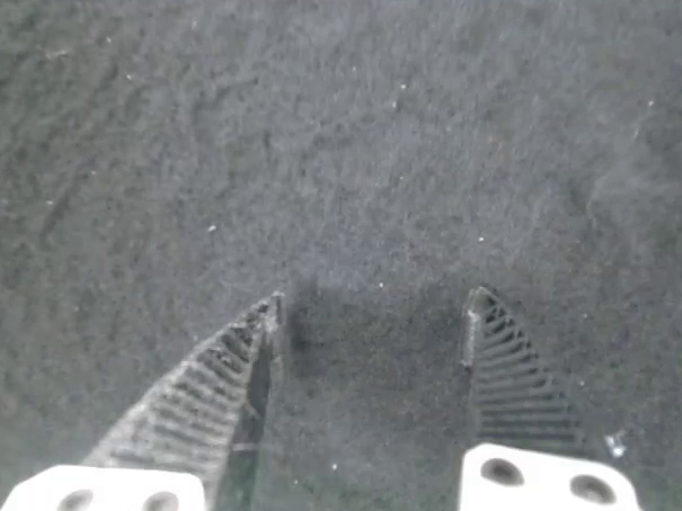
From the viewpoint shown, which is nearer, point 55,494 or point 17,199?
point 55,494

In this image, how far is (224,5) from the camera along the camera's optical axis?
0.113 m

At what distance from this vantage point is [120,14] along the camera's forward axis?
4.47 inches

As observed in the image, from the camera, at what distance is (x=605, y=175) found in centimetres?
11.7

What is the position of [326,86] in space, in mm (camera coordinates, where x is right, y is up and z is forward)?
(-3, 38, 115)

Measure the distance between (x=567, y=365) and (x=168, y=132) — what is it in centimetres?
10.9

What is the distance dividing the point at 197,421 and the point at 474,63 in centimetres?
9.3

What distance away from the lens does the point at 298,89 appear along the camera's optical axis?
0.379 feet

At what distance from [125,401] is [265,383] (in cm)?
4.6

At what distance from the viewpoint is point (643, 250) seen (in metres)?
0.120

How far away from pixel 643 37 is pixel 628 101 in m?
0.014

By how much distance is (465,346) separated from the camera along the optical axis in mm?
117

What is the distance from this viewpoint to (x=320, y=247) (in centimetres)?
12.2

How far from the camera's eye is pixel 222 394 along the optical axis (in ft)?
0.306

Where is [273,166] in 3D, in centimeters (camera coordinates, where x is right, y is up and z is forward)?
(-1.6, 2.1, 11.9)

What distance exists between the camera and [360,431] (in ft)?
0.425

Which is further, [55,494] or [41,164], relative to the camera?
[41,164]

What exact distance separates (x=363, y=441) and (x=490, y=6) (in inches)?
4.20

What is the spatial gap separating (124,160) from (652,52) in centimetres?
12.2

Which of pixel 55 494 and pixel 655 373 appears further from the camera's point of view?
pixel 655 373

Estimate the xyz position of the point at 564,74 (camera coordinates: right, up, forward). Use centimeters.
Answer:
(5.0, 4.0, 11.4)
